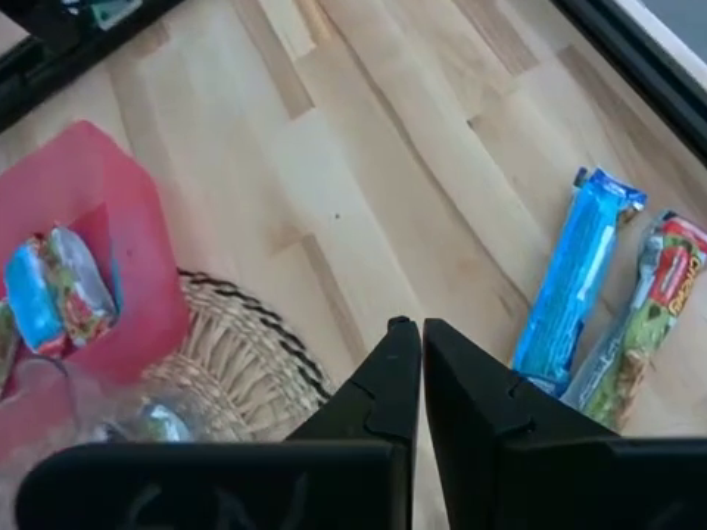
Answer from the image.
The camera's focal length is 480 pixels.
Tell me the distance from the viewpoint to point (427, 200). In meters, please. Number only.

0.321

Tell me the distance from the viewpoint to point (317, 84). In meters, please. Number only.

0.385

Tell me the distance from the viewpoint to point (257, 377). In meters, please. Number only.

0.325

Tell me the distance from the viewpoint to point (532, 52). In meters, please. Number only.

0.323

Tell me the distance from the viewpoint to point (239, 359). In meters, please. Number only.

0.334

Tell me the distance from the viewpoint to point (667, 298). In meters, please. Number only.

0.229

